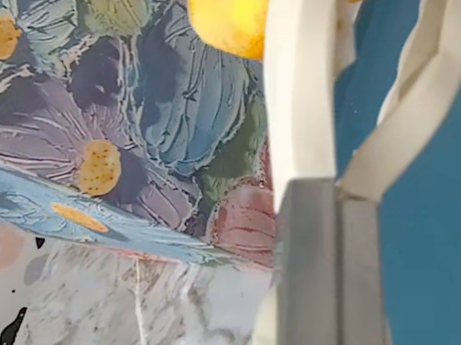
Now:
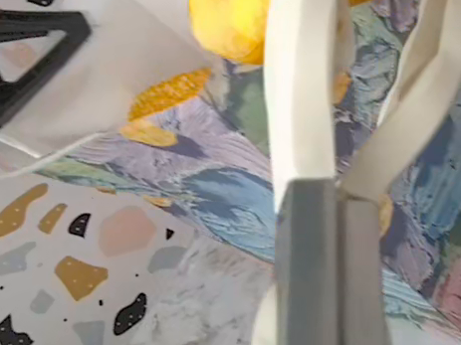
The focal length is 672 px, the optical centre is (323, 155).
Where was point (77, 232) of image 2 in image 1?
out of view
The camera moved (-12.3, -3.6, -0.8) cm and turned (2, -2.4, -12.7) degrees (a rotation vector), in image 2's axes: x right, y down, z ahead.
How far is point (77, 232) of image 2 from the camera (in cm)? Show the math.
In image 1: out of view, so can't triangulate
Depth by eye ~ 69.9 cm
